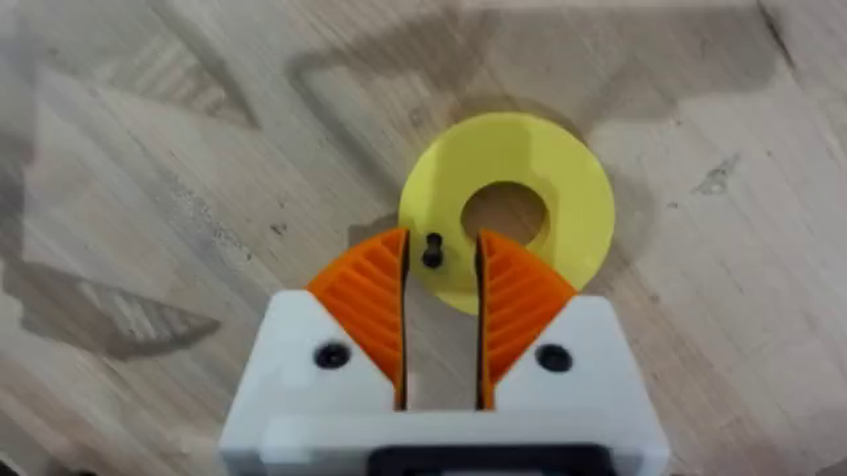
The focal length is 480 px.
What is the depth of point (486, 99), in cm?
20.7
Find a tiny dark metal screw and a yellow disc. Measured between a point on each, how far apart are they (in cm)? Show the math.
Tiny dark metal screw: pixel (433, 249), depth ~ 20.3 cm
Yellow disc: pixel (556, 172), depth ~ 20.8 cm
Difference across the image ~ 6.2 cm
Depth difference = 20.8 - 20.3 = 0.5 cm
Total distance = sqrt(difference across the image**2 + depth difference**2) = sqrt(6.2**2 + 0.5**2) = 6.2 cm
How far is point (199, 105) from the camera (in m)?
0.213
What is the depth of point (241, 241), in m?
0.230
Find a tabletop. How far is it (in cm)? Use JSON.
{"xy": [158, 158], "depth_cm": 22.1}
